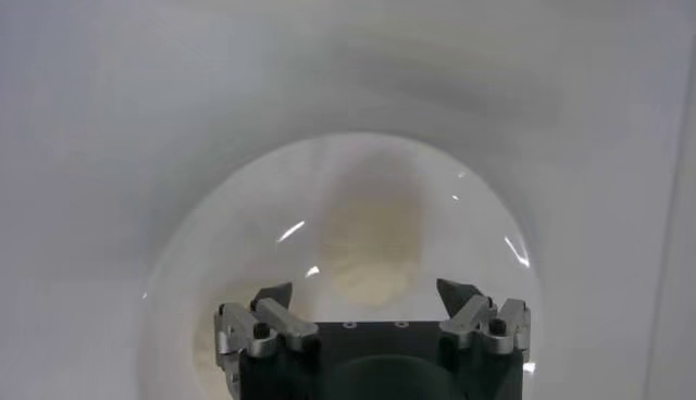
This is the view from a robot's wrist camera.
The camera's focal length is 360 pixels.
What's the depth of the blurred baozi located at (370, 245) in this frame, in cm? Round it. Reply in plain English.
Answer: The blurred baozi located at (370, 245) lies at roughly 28 centimeters from the camera.
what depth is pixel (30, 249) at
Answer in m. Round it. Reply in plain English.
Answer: Pixel (30, 249) sits 0.23 meters from the camera.
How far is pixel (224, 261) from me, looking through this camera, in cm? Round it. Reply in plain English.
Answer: Along the camera's viewing axis, pixel (224, 261) is 25 centimeters out.
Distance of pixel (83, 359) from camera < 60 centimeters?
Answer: Yep.
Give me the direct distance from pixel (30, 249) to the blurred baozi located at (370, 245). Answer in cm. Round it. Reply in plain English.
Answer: The segment joining pixel (30, 249) and the blurred baozi located at (370, 245) has a length of 23 centimeters.
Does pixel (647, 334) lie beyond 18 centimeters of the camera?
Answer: Yep.
